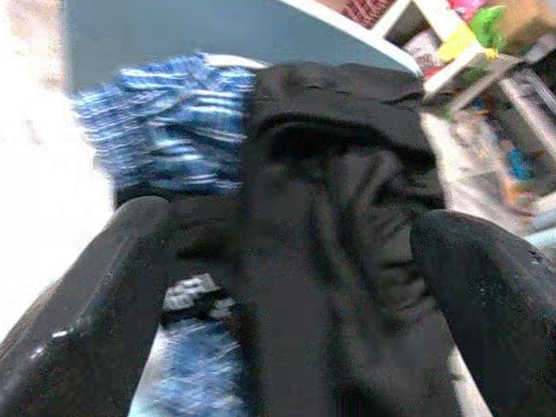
For the point at 23,4 versus the point at 206,308, closer to the camera is the point at 206,308.
For the point at 125,20 versus the point at 286,249, closer to the camera is the point at 286,249.
Taking depth into account, the point at 125,20 and the point at 206,308 are 25.4 centimeters apart.
Seen from the camera, the point at 295,203 lies at a depth of 22.6 centimeters.
From the look of it, the point at 111,145 is 23.8 centimeters from the camera.
Seen from the camera, the point at 262,100 lies at a depth of 24.7 centimeters.
Taking depth into account, the point at 111,145 and the point at 262,100 are 10.0 centimeters apart.
